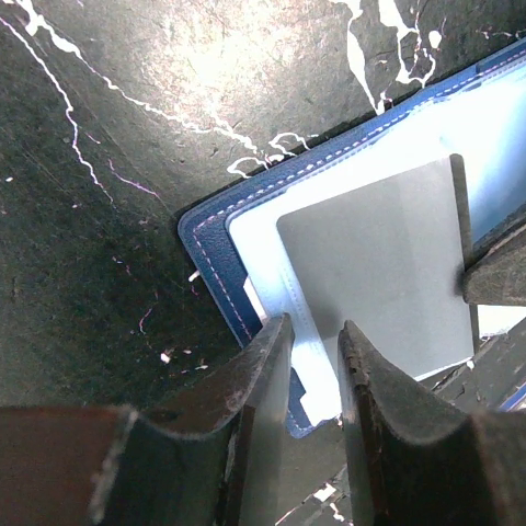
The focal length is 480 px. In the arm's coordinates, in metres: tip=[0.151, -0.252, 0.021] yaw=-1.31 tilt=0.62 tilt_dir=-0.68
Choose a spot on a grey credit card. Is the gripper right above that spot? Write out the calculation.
Grey credit card: at (376, 241)
Spot straight below the gripper: (307, 320)
Offset right in the image: about 0.023 m
Offset up in the image: about 0.024 m
Image right, in the arm's axes = (cos(yaw), sin(yaw)) = (cos(-1.31), sin(-1.31)) = (0.258, -0.966)
Image up, in the arm's axes = (-sin(yaw), cos(yaw)) = (0.966, 0.258)
Move = offset right * image right + offset up * image up = 0.023 * (0.258, -0.966) + 0.024 * (0.966, 0.258) = (0.029, -0.016) m
Goal = tip + move = (0.151, -0.252) + (0.029, -0.016) = (0.180, -0.268) m
Length of the move = sqrt(0.029^2 + (-0.016)^2) = 0.033 m
Lined up (within 0.02 m)? 0.033 >= 0.02, so no
